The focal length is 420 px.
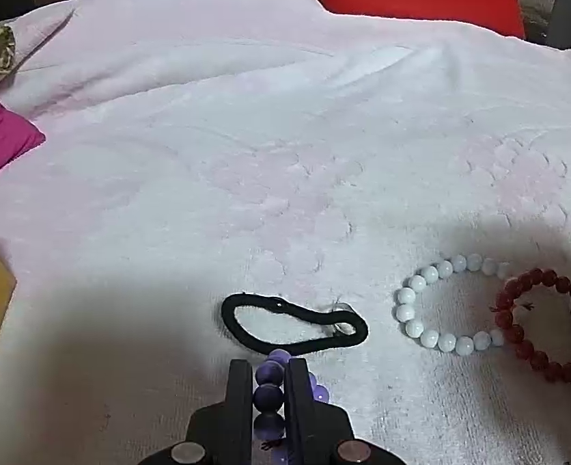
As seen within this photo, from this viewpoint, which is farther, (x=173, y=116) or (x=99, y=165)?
(x=173, y=116)

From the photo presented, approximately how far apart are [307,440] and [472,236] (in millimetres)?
185

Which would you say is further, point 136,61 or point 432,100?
point 136,61

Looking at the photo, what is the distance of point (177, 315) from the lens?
0.638ft

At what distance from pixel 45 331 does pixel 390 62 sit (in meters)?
0.411

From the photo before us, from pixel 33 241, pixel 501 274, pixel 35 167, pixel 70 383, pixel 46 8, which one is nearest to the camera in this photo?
pixel 70 383

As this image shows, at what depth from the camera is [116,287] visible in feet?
0.682

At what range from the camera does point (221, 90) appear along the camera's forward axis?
1.268 ft

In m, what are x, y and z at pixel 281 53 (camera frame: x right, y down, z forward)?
(-0.002, -0.196, 0.430)

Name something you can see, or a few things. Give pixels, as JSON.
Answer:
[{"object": "white bead bracelet", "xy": [433, 301]}, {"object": "red bracelet", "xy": [535, 328]}, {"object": "purple bead bracelet", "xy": [269, 396]}, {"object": "black hair tie", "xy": [293, 325]}]

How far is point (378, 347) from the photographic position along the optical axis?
0.599 feet

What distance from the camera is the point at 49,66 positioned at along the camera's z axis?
1.353ft

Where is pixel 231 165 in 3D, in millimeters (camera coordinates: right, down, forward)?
(-36, -46, 282)

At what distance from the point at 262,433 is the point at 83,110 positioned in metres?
0.405

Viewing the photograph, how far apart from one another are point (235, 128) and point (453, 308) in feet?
0.699

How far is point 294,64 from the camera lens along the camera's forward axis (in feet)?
1.379

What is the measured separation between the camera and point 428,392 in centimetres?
16.5

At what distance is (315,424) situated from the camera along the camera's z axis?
3.41 inches
